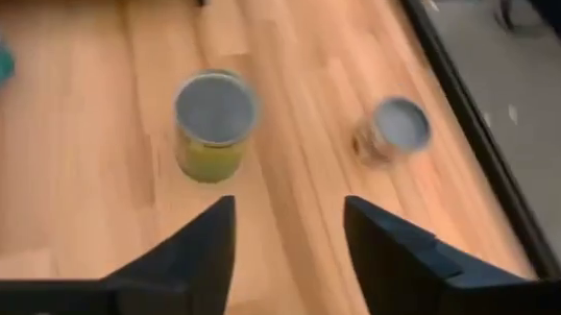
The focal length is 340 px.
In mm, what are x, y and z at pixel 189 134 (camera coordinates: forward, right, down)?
(251, -69, -18)

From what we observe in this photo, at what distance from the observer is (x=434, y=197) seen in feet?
1.320

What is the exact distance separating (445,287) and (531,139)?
6.515 feet

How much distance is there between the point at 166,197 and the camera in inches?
12.66

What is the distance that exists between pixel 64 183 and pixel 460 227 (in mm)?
420

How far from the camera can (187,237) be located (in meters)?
0.075

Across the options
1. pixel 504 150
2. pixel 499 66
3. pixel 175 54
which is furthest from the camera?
pixel 499 66

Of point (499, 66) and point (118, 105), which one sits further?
point (499, 66)

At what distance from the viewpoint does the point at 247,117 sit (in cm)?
26.6

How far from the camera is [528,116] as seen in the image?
1722 millimetres

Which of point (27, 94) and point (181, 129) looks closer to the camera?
point (181, 129)

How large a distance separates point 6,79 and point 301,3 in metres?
0.363

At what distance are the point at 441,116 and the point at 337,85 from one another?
0.146 metres

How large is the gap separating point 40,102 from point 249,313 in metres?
0.289

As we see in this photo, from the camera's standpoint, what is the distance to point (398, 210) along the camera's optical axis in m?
0.384

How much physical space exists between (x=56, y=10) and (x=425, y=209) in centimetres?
47.6

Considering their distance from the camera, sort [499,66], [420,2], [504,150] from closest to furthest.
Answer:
[420,2] < [504,150] < [499,66]

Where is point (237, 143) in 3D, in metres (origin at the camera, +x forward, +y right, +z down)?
(0.261, -0.034, -0.011)

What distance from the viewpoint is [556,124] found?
1.749 metres

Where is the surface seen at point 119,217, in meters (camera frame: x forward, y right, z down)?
(0.304, -0.148, 0.055)

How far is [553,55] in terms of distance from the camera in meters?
1.954

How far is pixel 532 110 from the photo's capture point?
1744 mm
